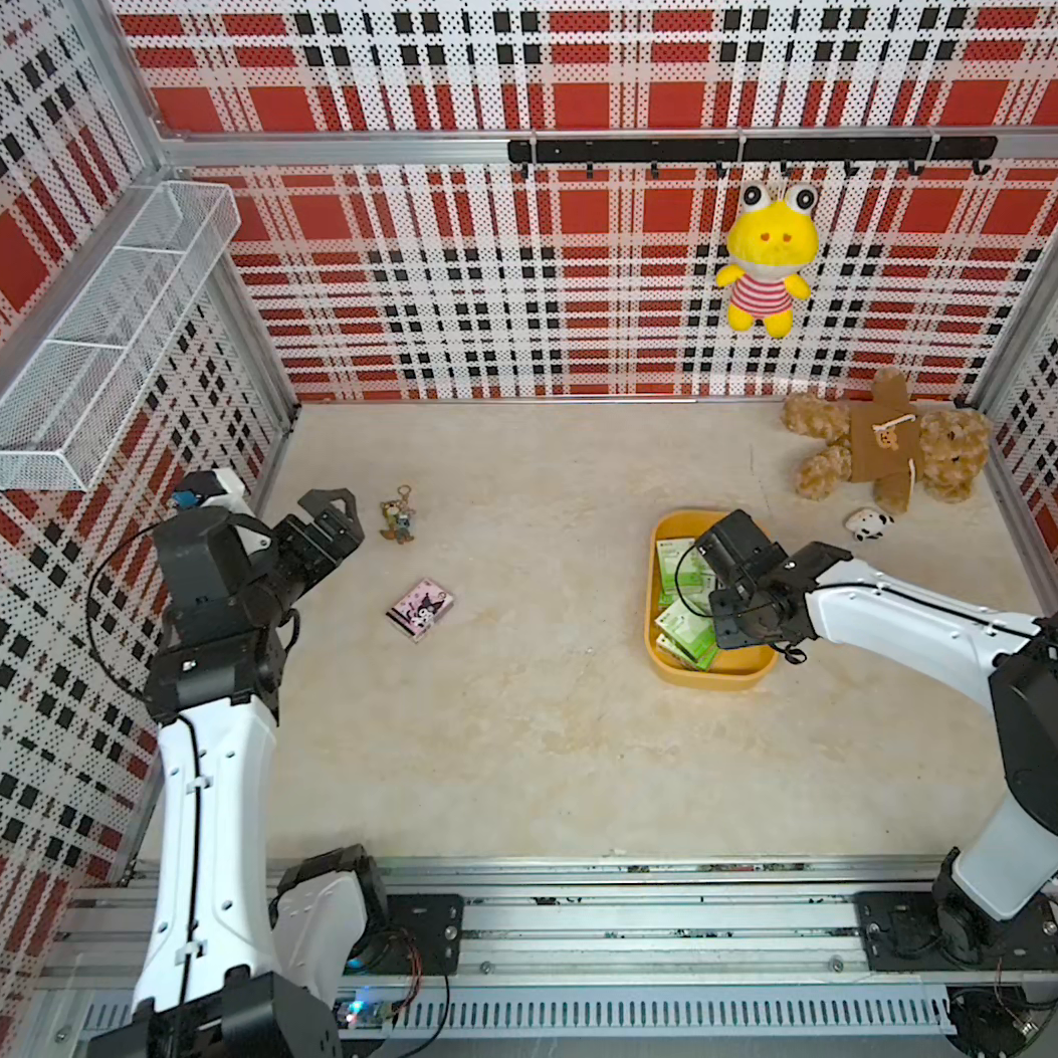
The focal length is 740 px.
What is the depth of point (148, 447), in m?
0.91
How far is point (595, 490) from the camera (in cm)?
112.5
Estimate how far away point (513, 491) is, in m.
1.12
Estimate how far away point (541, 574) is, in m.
1.03
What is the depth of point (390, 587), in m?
1.02
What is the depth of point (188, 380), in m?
1.01
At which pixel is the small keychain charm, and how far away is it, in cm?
(399, 524), 107.0 cm
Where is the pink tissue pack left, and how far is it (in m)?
(425, 604), 0.971 m
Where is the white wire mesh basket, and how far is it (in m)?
(56, 420), 0.704 m
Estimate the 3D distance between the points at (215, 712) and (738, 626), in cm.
51.6
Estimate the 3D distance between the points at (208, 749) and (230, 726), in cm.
1.8
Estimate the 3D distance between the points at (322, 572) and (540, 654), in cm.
35.6
